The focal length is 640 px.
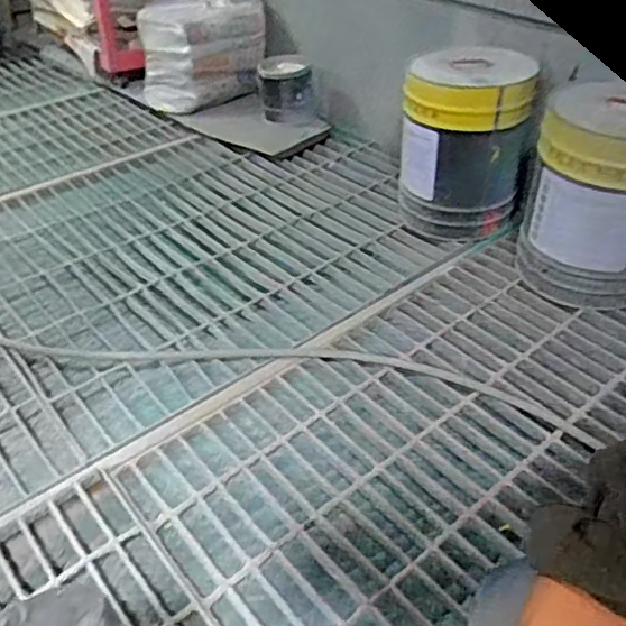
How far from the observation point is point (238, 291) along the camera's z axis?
1.313 metres

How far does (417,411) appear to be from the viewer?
1.021 meters

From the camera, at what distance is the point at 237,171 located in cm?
166.1

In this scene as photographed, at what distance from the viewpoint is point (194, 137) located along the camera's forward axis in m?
1.773

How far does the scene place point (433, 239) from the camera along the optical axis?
4.462 ft

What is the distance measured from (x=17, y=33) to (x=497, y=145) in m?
1.976

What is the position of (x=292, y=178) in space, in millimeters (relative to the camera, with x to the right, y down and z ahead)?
(-53, -343, 1625)

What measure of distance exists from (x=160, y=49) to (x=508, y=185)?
3.485ft

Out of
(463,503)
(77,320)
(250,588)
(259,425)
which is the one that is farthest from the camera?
(77,320)

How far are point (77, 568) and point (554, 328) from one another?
2.790 ft

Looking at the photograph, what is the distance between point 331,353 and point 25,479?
1.692 ft

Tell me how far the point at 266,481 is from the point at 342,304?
0.430 m

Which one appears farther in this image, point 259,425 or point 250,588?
point 259,425

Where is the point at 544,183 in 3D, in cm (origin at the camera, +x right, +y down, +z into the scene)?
(39.0, -21.8, 106.9)

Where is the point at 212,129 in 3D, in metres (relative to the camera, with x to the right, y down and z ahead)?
(-0.282, -0.516, 1.787)

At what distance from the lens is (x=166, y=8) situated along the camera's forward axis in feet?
5.246

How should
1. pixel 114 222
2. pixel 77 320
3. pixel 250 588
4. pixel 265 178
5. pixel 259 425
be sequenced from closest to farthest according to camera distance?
pixel 250 588, pixel 259 425, pixel 77 320, pixel 114 222, pixel 265 178

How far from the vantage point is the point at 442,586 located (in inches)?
32.39

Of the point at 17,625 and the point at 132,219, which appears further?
the point at 132,219

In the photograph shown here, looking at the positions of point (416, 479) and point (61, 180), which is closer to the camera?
point (416, 479)

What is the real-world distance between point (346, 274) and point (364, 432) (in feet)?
1.433

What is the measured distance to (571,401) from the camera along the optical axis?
1008 mm

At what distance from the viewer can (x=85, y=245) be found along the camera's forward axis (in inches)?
54.72
